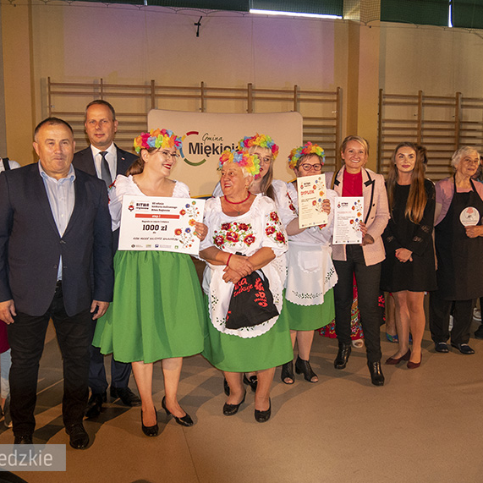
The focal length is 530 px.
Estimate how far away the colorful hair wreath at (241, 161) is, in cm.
303.6
